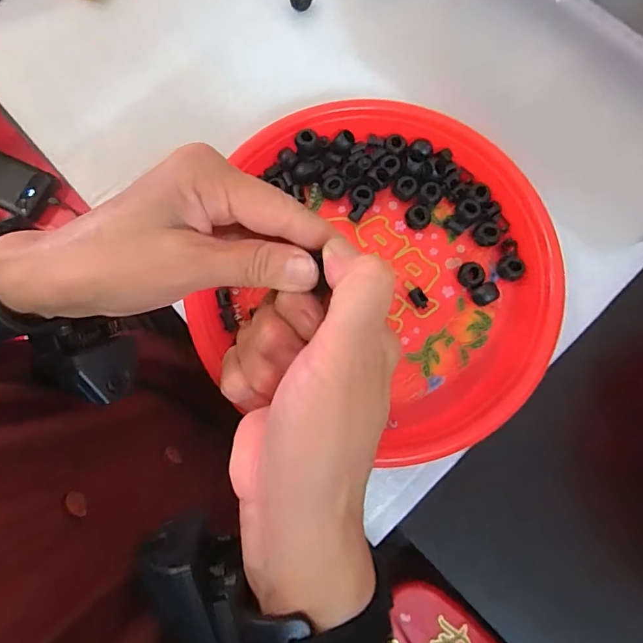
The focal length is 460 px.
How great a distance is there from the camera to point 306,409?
0.537 feet

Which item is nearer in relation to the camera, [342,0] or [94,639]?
[94,639]

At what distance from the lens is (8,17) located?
350 millimetres

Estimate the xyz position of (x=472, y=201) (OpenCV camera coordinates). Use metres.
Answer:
(0.106, -0.085, 0.319)

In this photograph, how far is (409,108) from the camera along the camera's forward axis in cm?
31.8

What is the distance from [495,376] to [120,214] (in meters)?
0.239

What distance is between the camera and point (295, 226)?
18.8cm

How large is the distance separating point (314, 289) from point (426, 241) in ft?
0.533

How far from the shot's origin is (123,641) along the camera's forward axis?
0.614 feet

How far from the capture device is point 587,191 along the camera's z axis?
1.087 feet

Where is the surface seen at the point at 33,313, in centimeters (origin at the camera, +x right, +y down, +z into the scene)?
(-13.5, -0.4, 20.8)

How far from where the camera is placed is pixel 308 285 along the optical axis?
0.618 feet

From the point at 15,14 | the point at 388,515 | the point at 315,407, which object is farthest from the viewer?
the point at 15,14

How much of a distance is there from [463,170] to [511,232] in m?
0.057

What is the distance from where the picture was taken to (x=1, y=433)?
0.643 feet

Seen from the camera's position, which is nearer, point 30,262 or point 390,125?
point 30,262

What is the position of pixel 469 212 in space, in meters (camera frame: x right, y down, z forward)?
(0.103, -0.078, 0.320)

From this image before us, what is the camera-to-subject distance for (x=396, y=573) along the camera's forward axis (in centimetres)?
58.0

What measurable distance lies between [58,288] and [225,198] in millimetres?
77

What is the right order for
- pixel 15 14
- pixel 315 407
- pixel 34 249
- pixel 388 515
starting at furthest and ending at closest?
pixel 15 14, pixel 388 515, pixel 34 249, pixel 315 407

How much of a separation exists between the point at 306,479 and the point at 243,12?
379mm

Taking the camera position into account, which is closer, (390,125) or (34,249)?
(34,249)
